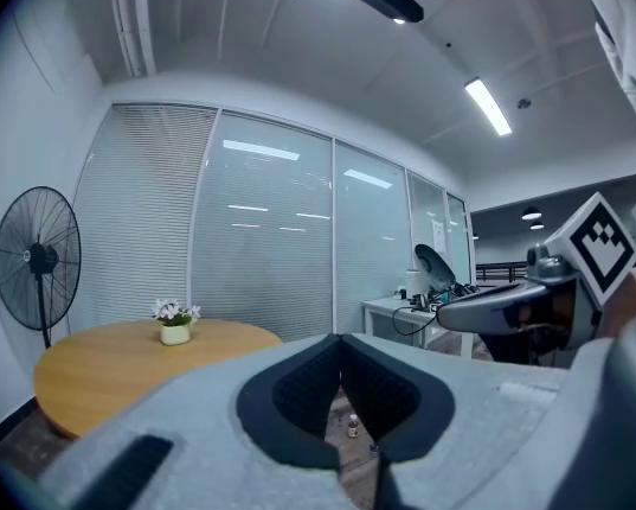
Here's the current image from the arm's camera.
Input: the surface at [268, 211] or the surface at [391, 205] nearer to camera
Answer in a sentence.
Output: I'd say the surface at [268, 211].
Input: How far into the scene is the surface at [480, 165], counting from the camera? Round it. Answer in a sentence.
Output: I'd estimate 2.6 meters.
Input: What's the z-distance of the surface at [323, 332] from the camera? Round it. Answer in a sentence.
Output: The depth is 1.5 meters.
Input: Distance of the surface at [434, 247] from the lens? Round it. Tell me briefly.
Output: Depth: 2.2 meters.
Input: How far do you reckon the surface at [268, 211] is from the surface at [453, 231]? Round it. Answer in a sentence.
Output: I'd say 3.0 meters.
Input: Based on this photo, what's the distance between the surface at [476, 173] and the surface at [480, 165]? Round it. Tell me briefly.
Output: About 0.2 meters, straight-line.
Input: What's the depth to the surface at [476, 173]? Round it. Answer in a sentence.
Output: I'd say 2.7 meters.
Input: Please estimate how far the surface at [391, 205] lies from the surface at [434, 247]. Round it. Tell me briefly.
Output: Best guess: 1.0 meters.
